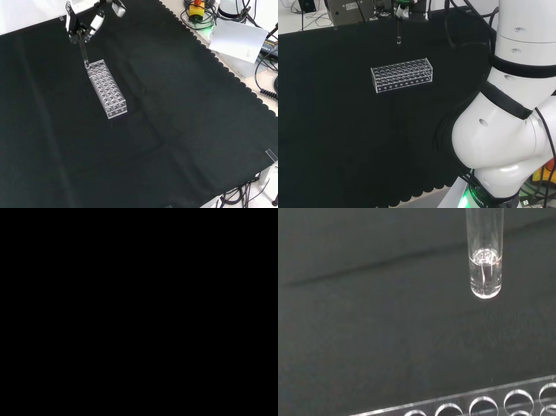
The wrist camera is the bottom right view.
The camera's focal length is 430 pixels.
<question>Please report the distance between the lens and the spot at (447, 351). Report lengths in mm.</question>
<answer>413mm</answer>
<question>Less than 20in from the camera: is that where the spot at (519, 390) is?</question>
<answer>Yes</answer>
